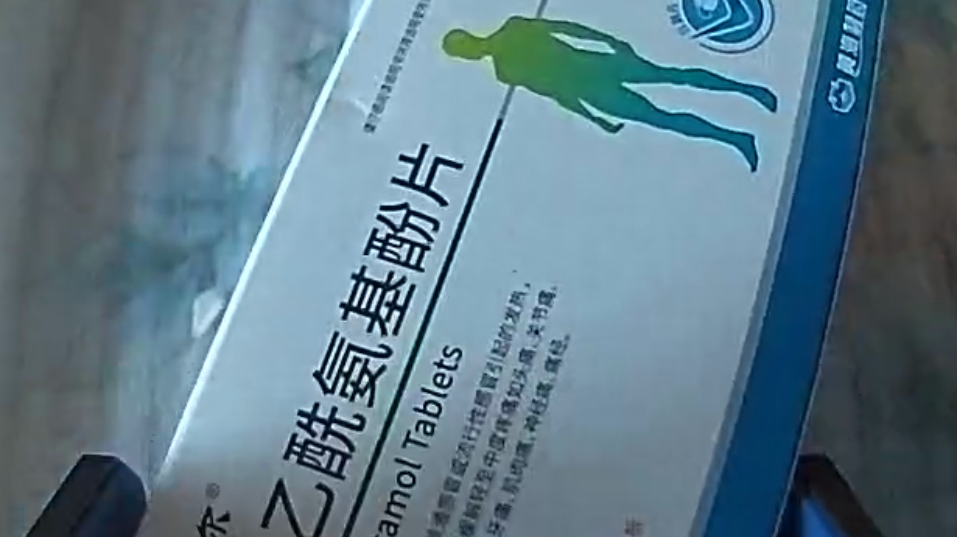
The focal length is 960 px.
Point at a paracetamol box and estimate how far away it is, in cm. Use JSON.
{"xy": [523, 284], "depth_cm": 11.0}
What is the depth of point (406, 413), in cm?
10.6
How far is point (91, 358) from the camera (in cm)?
13.2
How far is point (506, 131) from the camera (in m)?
0.12
